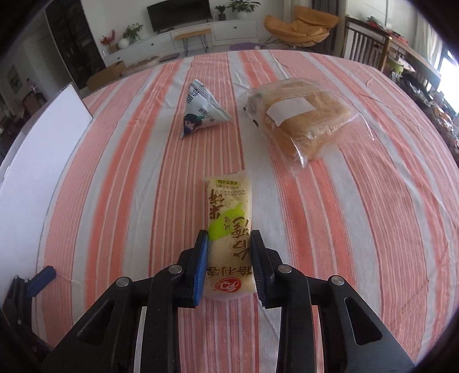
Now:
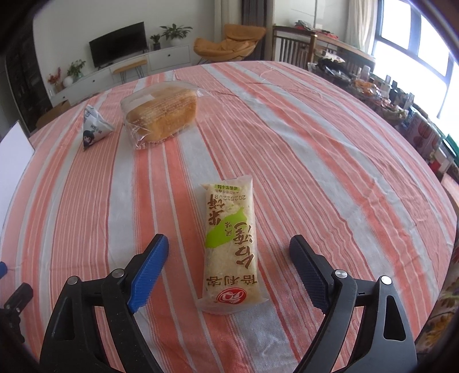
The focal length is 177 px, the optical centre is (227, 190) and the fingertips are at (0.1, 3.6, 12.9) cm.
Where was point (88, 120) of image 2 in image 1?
[195, 101]
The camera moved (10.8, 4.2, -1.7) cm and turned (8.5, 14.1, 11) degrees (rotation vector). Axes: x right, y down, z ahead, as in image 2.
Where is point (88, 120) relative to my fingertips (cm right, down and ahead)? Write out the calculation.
In image 1: (195, 101)
Lens distortion: too large to triangulate
Depth by eye: about 17.7 cm
Right of the camera: about -19.5 cm
Down from the camera: about -9.8 cm
Offset = (right, down, depth) - fingertips = (-19.5, -9.8, 17.7) - (0.1, 3.6, 12.9) = (-19.6, -13.4, 4.8) cm
Between the fingers? no
